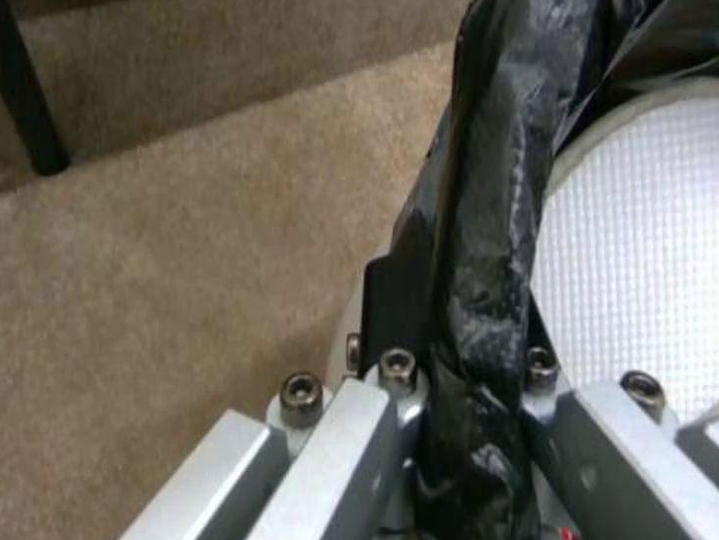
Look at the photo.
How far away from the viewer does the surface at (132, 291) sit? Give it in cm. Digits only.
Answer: 42.0
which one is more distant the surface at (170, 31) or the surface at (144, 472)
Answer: surface at (170, 31)
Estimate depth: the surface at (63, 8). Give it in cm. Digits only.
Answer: 47.1
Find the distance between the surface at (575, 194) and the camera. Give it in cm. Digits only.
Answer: 19.4
